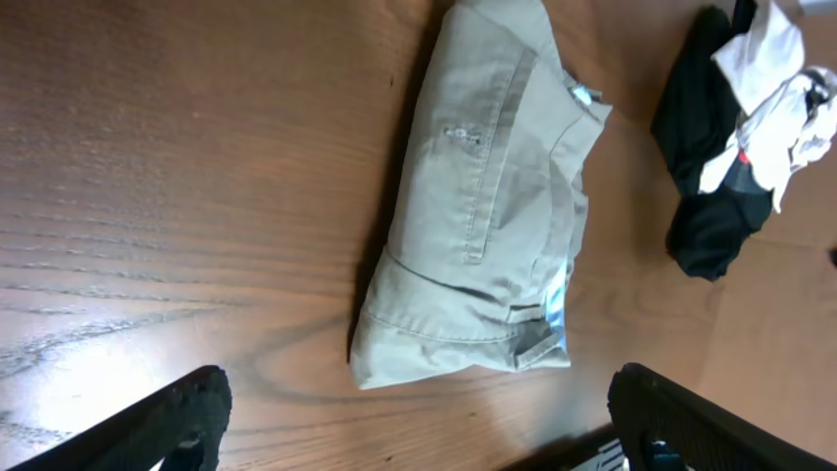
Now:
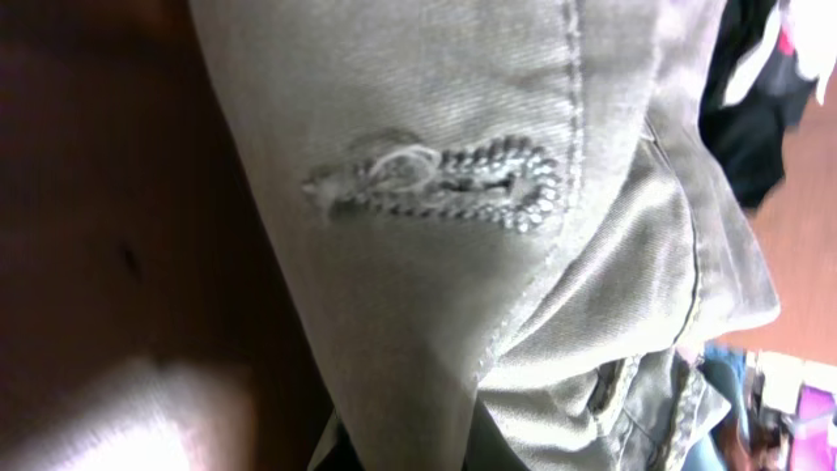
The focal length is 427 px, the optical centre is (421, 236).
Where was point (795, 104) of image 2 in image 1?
[755, 207]
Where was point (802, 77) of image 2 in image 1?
[759, 185]
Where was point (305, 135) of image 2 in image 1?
[460, 56]
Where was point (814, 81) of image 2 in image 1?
[770, 191]
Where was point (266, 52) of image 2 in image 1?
[457, 33]
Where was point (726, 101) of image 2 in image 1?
[701, 188]
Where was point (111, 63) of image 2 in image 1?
[408, 29]
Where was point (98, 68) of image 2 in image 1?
[405, 29]
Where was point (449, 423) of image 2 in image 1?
on the gripper
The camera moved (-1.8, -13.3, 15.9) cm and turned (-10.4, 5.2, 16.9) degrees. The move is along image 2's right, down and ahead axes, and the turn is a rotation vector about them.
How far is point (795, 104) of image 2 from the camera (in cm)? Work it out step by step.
Match in image 1: (755, 207)
Lens distortion: small
Without the rotation = (755, 207) rotated by (10.4, -5.2, -16.9) degrees = (678, 42)
Shift in x = 678 - 795 = -117 px
Pixels from centre = 678 - 421 = 257 px
Depth = (focal length · move right - pixels from centre · move ahead) / shift = (427 · (-1.8) - 257 · 15.9) / (-117) = (-768.6 - 4086.3) / (-117) = -4854.9 / (-117) = 41.5 cm
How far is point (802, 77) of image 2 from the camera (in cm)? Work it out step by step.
Match in image 1: (759, 185)
Lens distortion: small
Without the rotation = (759, 185) rotated by (10.4, -5.2, -16.9) degrees = (678, 19)
Shift in x = 678 - 802 = -124 px
Pixels from centre = 678 - 421 = 257 px
Depth = (focal length · move right - pixels from centre · move ahead) / shift = (427 · (-1.8) - 257 · 15.9) / (-124) = (-768.6 - 4086.3) / (-124) = -4854.9 / (-124) = 39.2 cm
